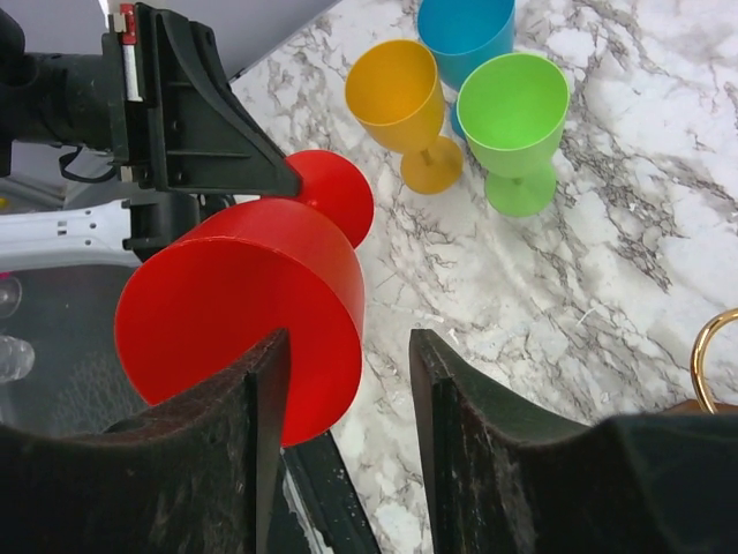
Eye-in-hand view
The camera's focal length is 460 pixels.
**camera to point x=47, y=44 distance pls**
56.5 cm

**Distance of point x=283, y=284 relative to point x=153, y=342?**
5.3 cm

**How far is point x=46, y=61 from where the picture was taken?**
26.7 cm

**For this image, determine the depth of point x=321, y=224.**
17.4 cm

